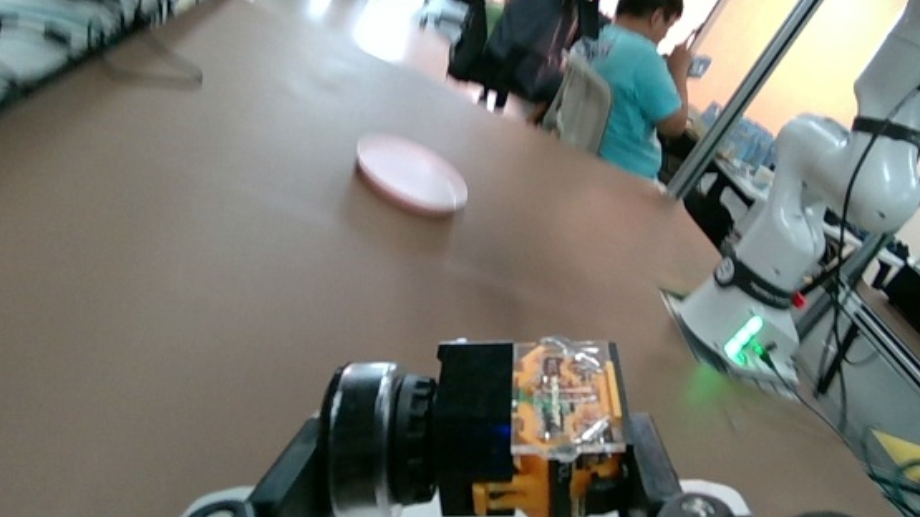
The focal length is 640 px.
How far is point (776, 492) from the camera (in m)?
0.790
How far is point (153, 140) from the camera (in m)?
0.762
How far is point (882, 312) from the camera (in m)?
1.872
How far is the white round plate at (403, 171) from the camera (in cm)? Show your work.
Actual size ≈ 18.5 cm
Edge pixels: (357, 149), (465, 203)
Size in the image = sqrt((465 - 357)^2 + (203 - 149)^2) = 121 px
Depth = focal length * actual size / size in the image = 640 * 18.5 / 121 = 97.9 cm
